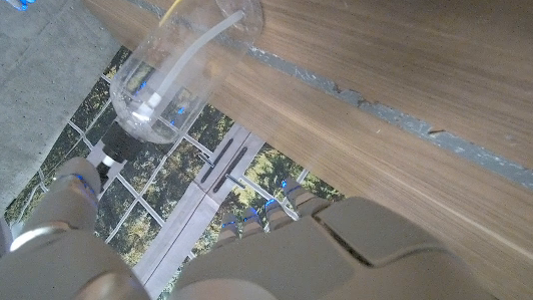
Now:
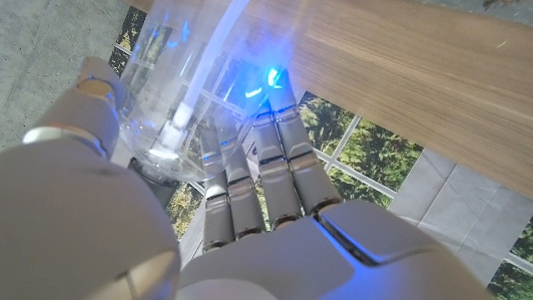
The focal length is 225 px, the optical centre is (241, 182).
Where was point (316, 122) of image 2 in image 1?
[271, 170]
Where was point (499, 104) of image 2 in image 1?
[391, 175]
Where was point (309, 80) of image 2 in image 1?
[267, 135]
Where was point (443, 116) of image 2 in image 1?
[361, 179]
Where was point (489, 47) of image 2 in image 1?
[372, 132]
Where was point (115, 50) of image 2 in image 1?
[100, 80]
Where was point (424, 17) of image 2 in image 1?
[329, 103]
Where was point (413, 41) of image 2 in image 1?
[327, 118]
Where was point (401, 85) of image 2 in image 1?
[328, 149]
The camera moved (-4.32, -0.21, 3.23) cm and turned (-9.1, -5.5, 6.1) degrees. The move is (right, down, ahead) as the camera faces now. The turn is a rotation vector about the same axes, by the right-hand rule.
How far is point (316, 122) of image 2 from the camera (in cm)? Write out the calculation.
Same point in image 1: (271, 170)
Lens distortion: small
Corrected for the turn = (271, 170) rotated by (9.1, 5.5, -6.1) degrees = (291, 129)
Shift in x = 291 - 316 = -25 px
Pixels from centre = 291 - 241 = 50 px
Depth = (focal length * move right - pixels from centre * move ahead) / shift = (225 * (-4.32) - 50 * 3.23) / (-25) = (-972 - 161.5) / (-25) = -1133.5 / (-25) = 45.3 cm
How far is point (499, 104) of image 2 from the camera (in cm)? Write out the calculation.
Same point in image 1: (391, 175)
Lens distortion: small, but non-square pixels can throw off triangulation
Depth: about 21.1 cm
